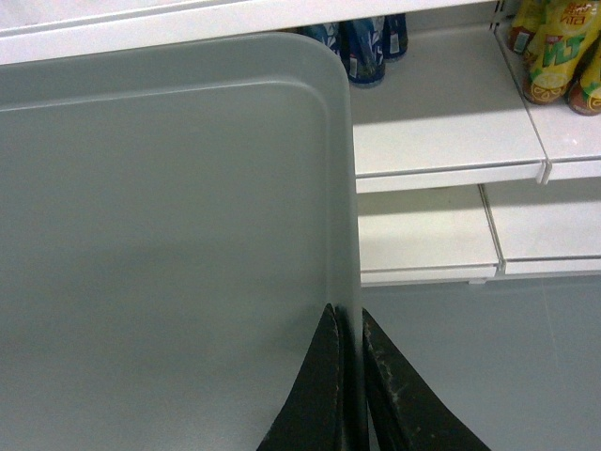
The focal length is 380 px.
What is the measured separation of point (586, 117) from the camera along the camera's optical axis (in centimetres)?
60.4

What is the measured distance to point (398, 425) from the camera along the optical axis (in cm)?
6.2

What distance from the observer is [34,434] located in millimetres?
106

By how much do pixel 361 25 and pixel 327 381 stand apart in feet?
2.151

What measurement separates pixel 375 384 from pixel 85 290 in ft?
0.306

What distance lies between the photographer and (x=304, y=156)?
132mm

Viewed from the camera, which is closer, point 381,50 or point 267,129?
point 267,129

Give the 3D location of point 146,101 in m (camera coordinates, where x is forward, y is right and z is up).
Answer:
(0.157, -0.067, 0.055)

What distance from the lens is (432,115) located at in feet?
2.147

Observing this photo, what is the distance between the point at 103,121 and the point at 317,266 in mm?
112

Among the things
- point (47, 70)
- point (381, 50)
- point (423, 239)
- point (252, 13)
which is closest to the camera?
point (47, 70)

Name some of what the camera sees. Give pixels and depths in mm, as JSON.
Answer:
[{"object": "tray", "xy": [170, 236], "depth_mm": 123}]

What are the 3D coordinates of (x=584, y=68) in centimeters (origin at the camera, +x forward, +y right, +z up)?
(57.1, 42.5, 25.3)

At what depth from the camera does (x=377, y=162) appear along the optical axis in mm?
620

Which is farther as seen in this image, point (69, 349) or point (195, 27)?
point (195, 27)

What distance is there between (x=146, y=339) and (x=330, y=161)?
0.082 metres

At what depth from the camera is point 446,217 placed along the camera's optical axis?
2.767 ft

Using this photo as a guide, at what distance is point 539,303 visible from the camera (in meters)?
0.853
